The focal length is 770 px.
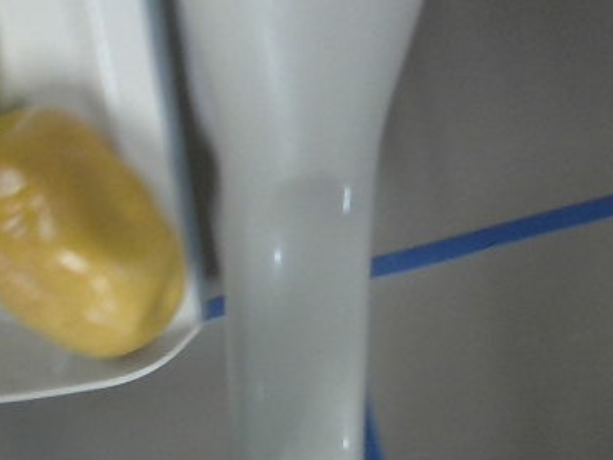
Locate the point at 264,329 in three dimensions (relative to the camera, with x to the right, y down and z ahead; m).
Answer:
(-0.007, 0.016, 0.122)

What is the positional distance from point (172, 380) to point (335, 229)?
0.850 feet

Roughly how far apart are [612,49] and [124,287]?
207mm

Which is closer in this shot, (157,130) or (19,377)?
(157,130)

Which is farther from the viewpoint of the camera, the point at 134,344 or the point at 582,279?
the point at 582,279

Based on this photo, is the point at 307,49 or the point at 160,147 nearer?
the point at 307,49

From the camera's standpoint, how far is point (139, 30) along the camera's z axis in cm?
28.8

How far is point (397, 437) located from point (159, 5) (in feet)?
0.757

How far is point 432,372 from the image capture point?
0.365 metres

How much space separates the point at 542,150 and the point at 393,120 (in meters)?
0.062

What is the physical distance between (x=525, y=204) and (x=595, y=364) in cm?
9.3

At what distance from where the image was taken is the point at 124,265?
0.289 m

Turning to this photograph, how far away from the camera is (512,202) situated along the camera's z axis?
0.330 meters

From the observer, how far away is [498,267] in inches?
13.48

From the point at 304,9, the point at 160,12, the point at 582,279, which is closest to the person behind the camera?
the point at 304,9

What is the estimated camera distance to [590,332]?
1.184 feet

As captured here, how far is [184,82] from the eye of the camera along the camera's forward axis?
0.298 metres

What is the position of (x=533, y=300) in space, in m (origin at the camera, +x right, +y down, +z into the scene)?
(0.101, 0.032, 0.352)

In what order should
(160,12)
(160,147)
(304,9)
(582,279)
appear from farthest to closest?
(582,279), (160,147), (160,12), (304,9)

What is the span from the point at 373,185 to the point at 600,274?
254 millimetres

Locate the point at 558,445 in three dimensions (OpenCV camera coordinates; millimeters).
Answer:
(124, 107, 389)

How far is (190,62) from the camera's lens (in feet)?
0.967

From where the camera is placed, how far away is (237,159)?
11.9 centimetres
